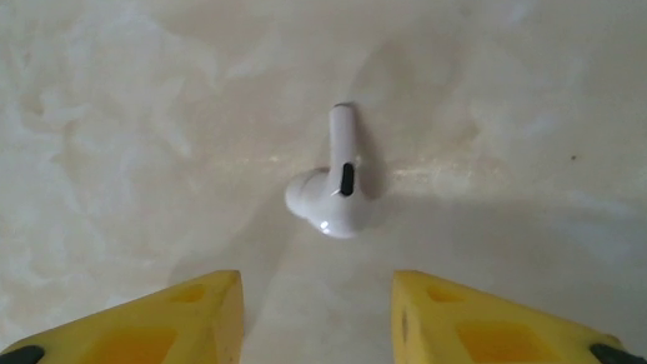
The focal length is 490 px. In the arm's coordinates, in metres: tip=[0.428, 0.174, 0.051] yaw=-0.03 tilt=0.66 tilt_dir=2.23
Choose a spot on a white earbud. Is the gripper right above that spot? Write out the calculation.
White earbud: pixel (326, 198)
Spot straight below the gripper: (380, 251)
Error right in the picture ≈ -0.009 m
Error up in the picture ≈ 0.015 m
Picture right, in the arm's axes = (cos(yaw), sin(yaw)) = (cos(-0.03), sin(-0.03)) = (1.000, -0.030)
Picture up, in the arm's axes = (-sin(yaw), cos(yaw)) = (0.030, 1.000)
Move = error right × picture right + error up × picture up = -0.009 × (1.000, -0.030) + 0.015 × (0.030, 1.000) = (-0.009, 0.015) m
Goal = tip + move = (0.428, 0.174) + (-0.009, 0.015) = (0.419, 0.189) m
Length of the move = √((-0.009)² + 0.015²) = 0.017 m
Lined up (within 0.02 m)? 0.017 < 0.02, so yes
